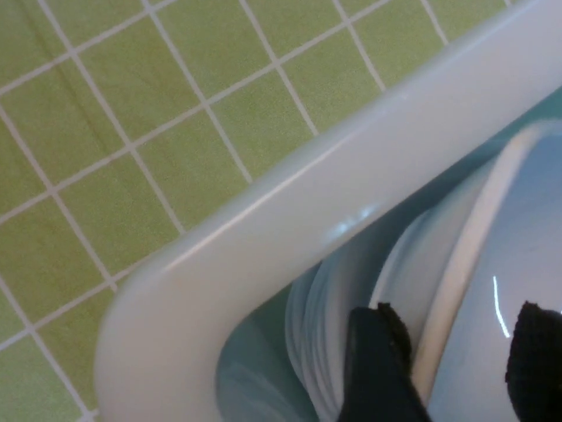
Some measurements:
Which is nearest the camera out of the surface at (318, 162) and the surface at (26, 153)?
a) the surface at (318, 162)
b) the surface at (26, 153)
a
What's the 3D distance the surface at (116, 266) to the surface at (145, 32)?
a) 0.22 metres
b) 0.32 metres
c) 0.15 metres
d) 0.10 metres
d
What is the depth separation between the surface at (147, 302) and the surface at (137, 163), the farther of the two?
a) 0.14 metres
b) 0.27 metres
a
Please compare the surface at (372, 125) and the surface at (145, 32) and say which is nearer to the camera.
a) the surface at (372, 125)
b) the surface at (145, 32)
a
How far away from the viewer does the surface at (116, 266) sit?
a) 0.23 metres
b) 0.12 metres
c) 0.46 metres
a
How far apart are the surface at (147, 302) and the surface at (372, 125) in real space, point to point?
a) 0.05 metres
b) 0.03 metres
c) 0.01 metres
a
